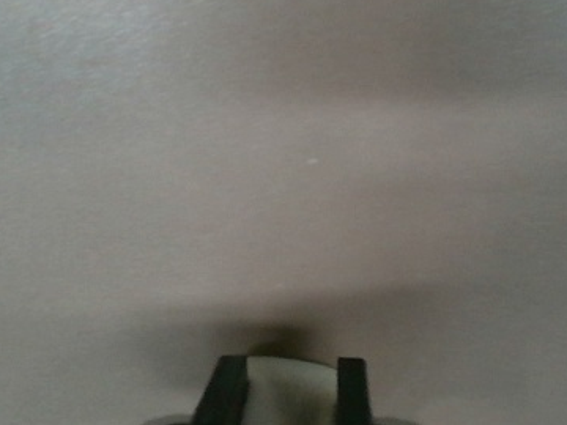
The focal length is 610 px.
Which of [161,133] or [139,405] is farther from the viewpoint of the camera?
[139,405]

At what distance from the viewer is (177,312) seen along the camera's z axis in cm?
17.5

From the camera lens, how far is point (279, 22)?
150mm

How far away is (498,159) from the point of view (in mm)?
157

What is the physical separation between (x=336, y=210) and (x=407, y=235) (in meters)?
0.021

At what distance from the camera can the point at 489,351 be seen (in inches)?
6.84

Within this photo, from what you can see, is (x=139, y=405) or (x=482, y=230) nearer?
(x=482, y=230)

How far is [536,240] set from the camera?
163mm

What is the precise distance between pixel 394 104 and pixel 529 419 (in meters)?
0.104

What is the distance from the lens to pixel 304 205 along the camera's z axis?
16.4 cm

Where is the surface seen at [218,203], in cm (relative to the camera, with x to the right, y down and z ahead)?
(-1.7, -0.2, 16.5)

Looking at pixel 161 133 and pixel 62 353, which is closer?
pixel 161 133

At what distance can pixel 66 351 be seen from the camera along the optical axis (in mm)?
180

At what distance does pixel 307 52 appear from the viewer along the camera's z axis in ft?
0.499

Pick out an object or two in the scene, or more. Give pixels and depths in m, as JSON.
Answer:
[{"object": "small cream-white bun", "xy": [287, 408], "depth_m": 0.156}]

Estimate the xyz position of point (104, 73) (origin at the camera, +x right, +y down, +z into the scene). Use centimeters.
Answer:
(-4.5, -3.5, 15.6)

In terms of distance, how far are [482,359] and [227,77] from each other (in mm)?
107
